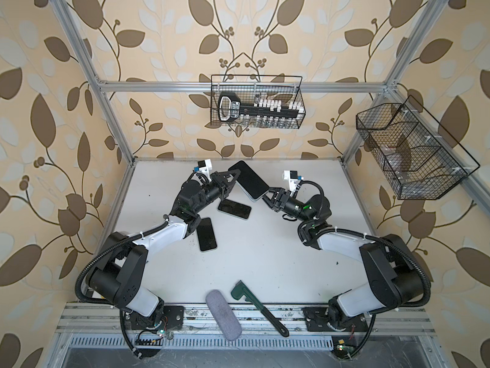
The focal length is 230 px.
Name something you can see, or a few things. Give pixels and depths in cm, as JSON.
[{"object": "left black smartphone", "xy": [205, 232], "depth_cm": 95.1}, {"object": "black socket tool set", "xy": [261, 113], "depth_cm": 85.0}, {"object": "middle black smartphone", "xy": [224, 203], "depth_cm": 104.6}]
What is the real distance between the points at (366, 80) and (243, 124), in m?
0.540
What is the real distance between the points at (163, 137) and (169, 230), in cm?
69.8
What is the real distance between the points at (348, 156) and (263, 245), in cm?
70.3
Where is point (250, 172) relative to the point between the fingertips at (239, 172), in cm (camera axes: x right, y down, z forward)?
3.7, 0.1, -0.4
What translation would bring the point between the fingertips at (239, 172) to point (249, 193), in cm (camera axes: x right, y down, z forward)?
2.6, 6.9, -4.3
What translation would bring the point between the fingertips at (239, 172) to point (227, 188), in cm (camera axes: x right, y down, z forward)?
-4.3, 5.5, -5.2
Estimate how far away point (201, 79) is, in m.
0.922
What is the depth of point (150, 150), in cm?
121.9
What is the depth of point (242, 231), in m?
0.956
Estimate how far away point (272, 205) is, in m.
0.718
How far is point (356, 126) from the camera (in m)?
0.898
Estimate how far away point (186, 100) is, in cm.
99.4
